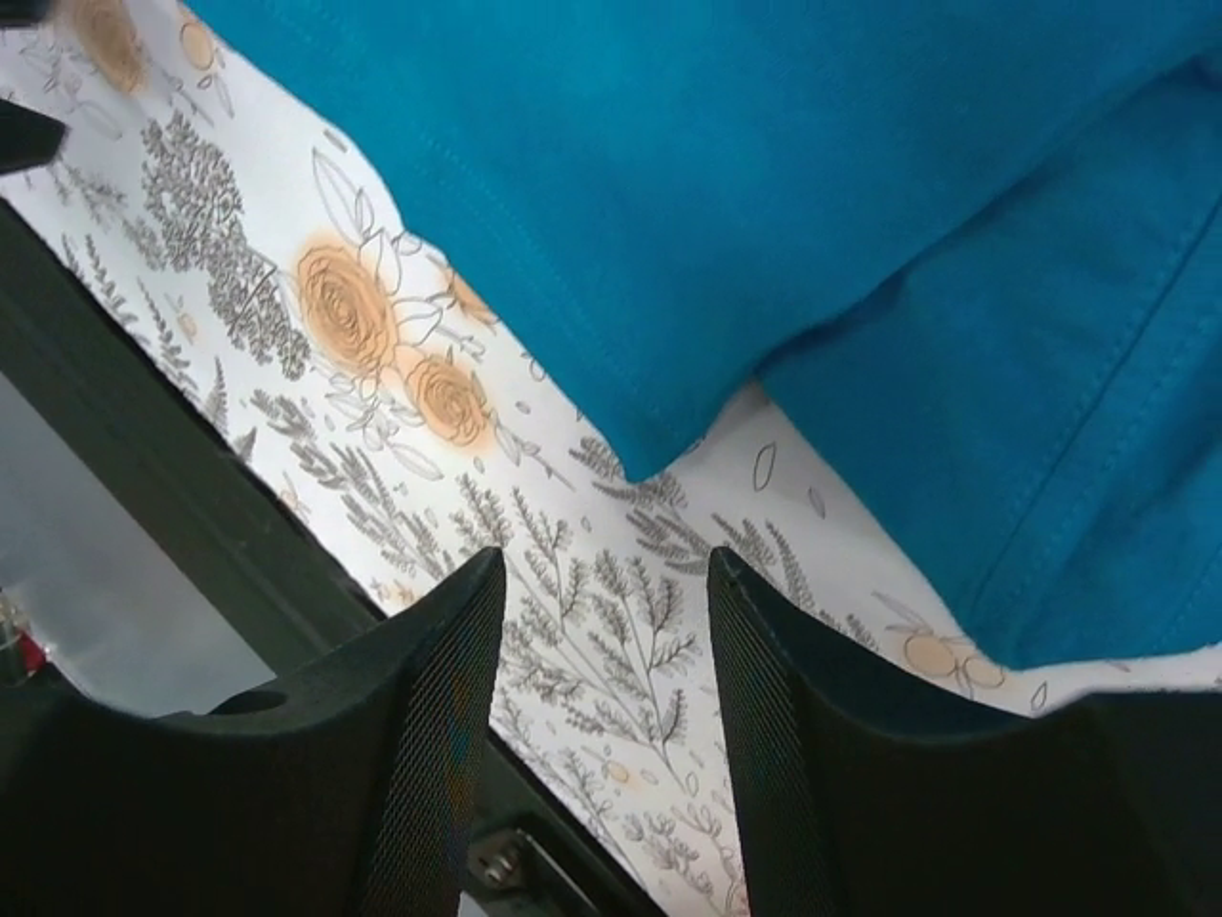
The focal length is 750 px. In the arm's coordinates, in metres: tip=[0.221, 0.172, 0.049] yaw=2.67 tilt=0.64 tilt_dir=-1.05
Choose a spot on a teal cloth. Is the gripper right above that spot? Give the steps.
Teal cloth: at (927, 214)
Where the gripper would land: (693, 476)
Error right in the picture ~ 0.042 m
Error up in the picture ~ 0.067 m
Picture right, in the arm's axes = (cos(yaw), sin(yaw)) = (cos(2.67), sin(2.67)) = (-0.891, 0.454)
Picture up, in the arm's axes = (-sin(yaw), cos(yaw)) = (-0.454, -0.891)
Move = error right * picture right + error up * picture up = 0.042 * (-0.891, 0.454) + 0.067 * (-0.454, -0.891) = (-0.068, -0.041) m
Goal = tip + move = (0.221, 0.172) + (-0.068, -0.041) = (0.153, 0.131) m
Length of the move = sqrt((-0.068)**2 + (-0.041)**2) = 0.079 m
Lined up (within 0.02 m)? 0.079 >= 0.02, so no
